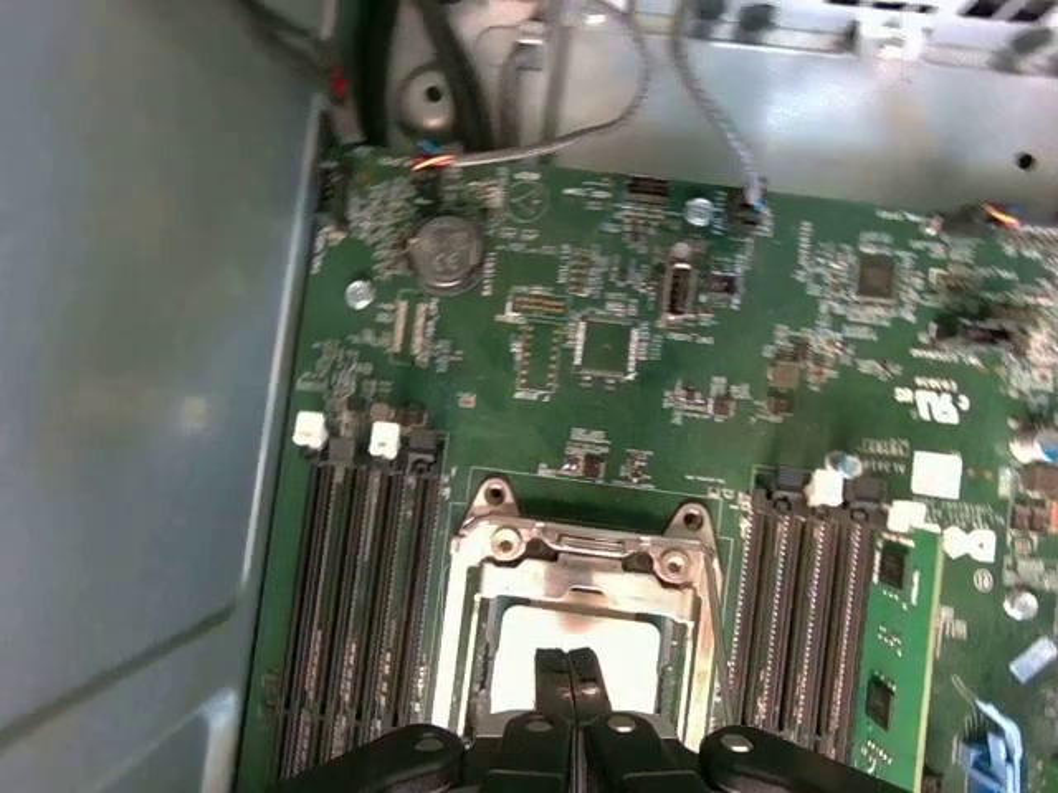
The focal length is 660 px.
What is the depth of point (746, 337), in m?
0.186
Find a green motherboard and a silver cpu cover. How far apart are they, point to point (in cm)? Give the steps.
Green motherboard: pixel (579, 339), depth ≈ 18.8 cm
Silver cpu cover: pixel (534, 585), depth ≈ 17.7 cm
Offset across the image ≈ 6.9 cm
Depth offset = 18.8 - 17.7 = 1.1 cm
Total distance = √(offset across the image² + depth offset²) = √(6.9² + 1.1²) = 7.0 cm
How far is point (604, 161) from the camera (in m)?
0.204
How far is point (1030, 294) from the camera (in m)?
0.184
